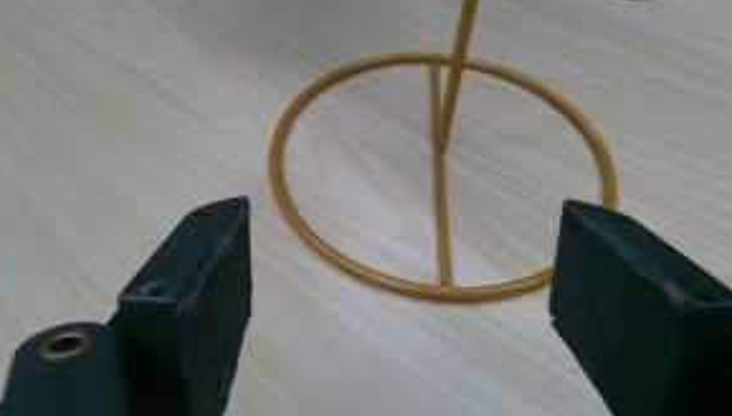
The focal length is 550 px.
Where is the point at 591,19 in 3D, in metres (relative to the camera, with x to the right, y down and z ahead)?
(0.145, -0.121, 0.354)

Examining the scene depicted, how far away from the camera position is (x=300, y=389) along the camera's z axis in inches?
7.51

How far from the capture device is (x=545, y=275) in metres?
0.224

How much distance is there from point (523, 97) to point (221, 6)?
7.68 inches

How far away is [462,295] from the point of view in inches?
8.51

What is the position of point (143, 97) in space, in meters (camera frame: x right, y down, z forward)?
(-0.118, -0.058, 0.285)

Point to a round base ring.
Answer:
[444,178]

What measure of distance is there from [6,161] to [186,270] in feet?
0.762

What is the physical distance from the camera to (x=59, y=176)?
0.247m

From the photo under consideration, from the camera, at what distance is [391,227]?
0.783 feet

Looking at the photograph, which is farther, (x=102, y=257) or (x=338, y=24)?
(x=338, y=24)

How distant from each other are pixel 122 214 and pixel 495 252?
0.160 metres

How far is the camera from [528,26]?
34.4 centimetres

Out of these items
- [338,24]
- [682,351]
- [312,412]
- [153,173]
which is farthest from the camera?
[338,24]

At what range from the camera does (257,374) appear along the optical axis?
7.59 inches

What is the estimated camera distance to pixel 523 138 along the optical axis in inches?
10.97

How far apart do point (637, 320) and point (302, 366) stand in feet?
0.452
